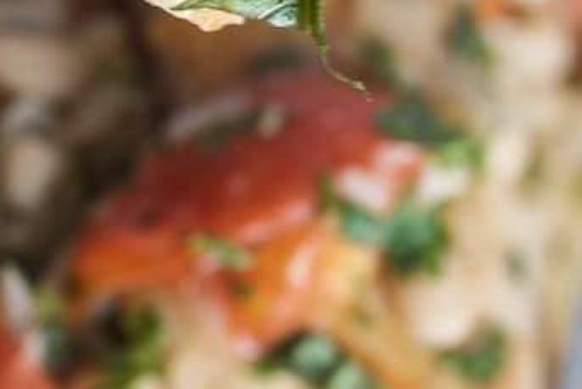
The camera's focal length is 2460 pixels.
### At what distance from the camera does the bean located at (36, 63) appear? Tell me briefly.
About 0.325 meters.

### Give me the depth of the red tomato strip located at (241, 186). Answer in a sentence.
Its depth is about 0.302 meters.

